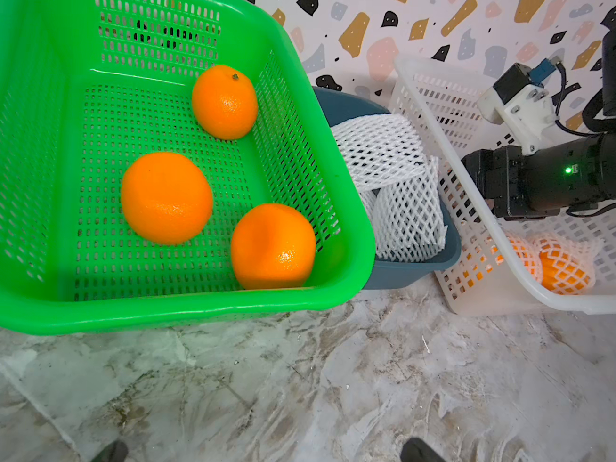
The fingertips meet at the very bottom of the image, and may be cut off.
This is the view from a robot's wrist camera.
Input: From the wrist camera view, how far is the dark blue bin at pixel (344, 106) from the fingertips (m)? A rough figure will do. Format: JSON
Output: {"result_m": 0.40}
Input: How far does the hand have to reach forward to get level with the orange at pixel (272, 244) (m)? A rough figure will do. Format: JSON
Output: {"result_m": 0.16}
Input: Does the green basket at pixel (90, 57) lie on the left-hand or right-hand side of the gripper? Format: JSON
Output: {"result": "left"}
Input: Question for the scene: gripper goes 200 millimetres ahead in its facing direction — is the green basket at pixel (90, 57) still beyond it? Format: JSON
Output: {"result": true}
